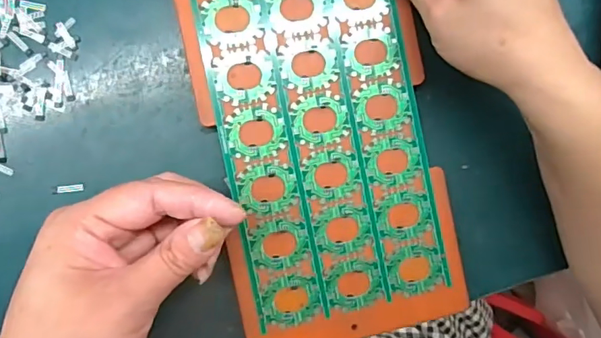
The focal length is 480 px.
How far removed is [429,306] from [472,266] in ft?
0.14

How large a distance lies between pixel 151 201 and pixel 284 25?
132 millimetres

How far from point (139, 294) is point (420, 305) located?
0.575 ft

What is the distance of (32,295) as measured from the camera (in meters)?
0.20

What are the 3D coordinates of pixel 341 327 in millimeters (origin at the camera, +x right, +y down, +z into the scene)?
(25, 97, 295)

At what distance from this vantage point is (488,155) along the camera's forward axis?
0.31 meters

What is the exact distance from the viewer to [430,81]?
308 mm

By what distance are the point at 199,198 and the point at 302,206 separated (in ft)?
0.28

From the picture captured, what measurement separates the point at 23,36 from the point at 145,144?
0.304 feet

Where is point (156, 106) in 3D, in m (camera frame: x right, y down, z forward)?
(-0.088, -0.039, 0.291)

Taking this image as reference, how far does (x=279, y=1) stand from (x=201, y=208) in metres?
0.14

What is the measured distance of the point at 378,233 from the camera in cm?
29.2

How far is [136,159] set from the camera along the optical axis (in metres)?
0.29

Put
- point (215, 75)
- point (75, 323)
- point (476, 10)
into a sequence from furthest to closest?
point (215, 75) > point (476, 10) > point (75, 323)

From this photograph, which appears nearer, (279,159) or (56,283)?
(56,283)

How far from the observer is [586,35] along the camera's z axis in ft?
1.04

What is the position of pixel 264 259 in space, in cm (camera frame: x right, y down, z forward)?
(-2.1, 5.4, 28.6)

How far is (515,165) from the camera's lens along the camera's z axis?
1.027 ft

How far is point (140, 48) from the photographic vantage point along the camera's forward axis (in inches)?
11.31

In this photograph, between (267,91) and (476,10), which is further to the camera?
(267,91)

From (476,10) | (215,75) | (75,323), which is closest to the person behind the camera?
(75,323)

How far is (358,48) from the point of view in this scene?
0.936 ft

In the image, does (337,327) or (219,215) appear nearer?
(219,215)
